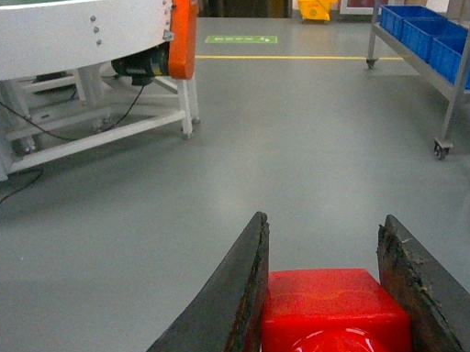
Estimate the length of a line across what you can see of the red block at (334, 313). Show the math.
Real size ≈ 3.1 cm
Opposite edges: (262, 313), (406, 313)
Apparent size = 406 − 262 = 144 px
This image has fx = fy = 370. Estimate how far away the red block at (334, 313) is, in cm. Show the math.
Depth = focal length × real size / apparent size = 370 × 3.1 / 144 = 8.0 cm
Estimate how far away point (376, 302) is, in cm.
8.2
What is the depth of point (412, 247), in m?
0.082
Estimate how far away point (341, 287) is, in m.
0.089
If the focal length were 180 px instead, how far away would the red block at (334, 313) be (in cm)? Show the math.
Depth = focal length × real size / apparent size = 180 × 3.1 / 144 = 3.9 cm
